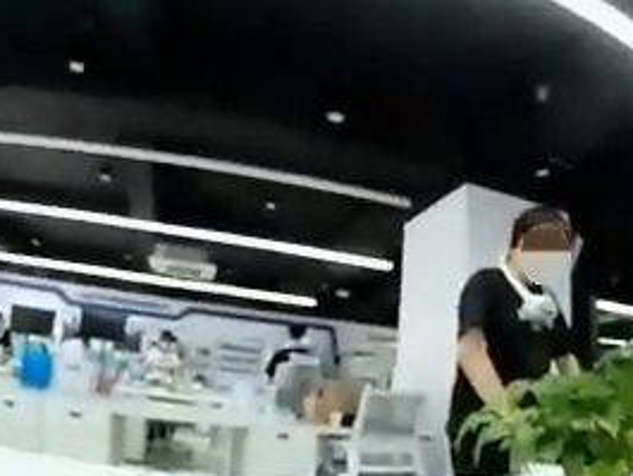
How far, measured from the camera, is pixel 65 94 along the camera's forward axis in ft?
9.285

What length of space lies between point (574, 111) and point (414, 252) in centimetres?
176.6

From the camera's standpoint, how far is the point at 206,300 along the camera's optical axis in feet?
17.455

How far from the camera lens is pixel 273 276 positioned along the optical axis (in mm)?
5286

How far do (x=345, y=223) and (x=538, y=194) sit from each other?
1.814 meters

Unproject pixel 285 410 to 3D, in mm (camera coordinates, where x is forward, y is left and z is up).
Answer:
(3105, 205, -1098)

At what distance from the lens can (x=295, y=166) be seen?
3540 millimetres

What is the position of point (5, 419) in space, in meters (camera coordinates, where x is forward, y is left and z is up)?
(2.139, 1.629, -0.902)

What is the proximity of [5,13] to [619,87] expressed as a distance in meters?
3.370

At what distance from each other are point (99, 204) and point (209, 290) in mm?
1523

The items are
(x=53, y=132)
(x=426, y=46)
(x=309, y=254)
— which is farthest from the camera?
(x=309, y=254)

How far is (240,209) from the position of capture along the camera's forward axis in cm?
459.1

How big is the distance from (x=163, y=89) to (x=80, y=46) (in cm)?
58.3

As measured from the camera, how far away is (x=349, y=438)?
2.649m

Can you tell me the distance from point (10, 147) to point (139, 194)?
126.7cm

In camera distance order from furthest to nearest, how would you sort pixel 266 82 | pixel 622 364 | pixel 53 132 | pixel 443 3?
pixel 53 132
pixel 266 82
pixel 443 3
pixel 622 364

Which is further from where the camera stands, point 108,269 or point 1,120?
point 108,269

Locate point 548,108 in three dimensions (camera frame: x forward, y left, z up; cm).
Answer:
(266.4, -133.8, 77.4)

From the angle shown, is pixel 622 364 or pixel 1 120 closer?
pixel 622 364

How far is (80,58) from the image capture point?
8.333 ft

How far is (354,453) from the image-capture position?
8.435ft

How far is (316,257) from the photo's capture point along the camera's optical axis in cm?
520.1

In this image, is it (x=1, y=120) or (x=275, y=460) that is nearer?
(x=275, y=460)
